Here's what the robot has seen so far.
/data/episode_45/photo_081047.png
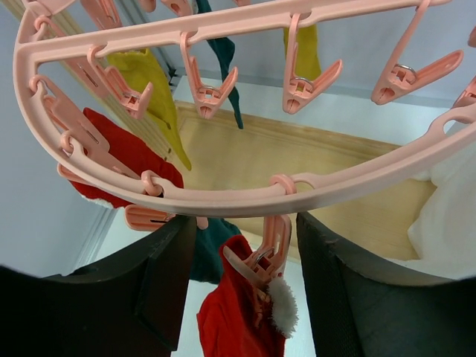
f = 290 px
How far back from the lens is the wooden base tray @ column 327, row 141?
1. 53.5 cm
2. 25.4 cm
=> 1.
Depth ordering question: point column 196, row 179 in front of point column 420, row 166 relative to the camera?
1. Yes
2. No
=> 2.
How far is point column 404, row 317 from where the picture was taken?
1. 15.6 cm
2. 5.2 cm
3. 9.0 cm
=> 2.
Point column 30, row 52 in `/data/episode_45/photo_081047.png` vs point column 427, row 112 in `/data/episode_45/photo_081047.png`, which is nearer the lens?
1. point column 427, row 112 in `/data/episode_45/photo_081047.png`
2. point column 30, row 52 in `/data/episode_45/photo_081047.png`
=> 2.
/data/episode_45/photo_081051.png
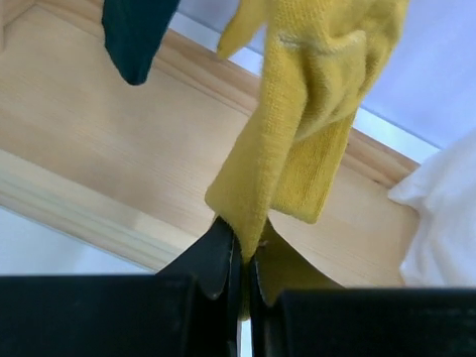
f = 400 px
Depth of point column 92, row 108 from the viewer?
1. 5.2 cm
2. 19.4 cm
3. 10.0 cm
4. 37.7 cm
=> 4.
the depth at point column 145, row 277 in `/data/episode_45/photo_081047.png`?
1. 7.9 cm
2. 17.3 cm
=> 1.
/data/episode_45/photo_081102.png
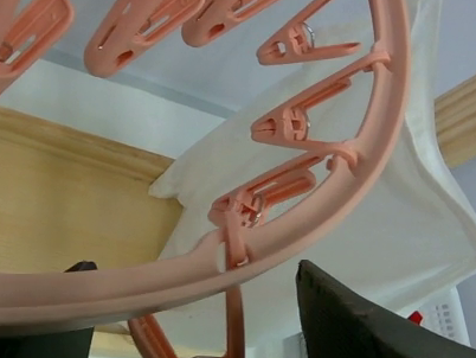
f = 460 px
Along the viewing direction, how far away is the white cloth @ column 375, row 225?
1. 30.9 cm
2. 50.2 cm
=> 1.
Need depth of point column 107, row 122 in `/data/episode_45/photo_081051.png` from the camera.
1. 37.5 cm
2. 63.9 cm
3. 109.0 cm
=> 1.
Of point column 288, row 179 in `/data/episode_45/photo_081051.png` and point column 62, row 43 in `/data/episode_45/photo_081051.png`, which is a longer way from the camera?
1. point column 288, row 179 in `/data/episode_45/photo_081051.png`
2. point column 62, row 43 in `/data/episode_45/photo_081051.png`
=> 2.
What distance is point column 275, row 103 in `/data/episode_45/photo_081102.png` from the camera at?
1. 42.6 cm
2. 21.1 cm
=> 1.
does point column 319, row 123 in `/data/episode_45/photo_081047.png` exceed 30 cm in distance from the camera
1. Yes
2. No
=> 1.
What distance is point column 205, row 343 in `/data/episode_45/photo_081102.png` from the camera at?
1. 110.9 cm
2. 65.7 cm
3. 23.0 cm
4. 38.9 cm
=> 4.
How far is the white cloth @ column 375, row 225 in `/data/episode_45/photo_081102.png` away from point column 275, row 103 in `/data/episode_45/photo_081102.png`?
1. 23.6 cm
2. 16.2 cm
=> 2.
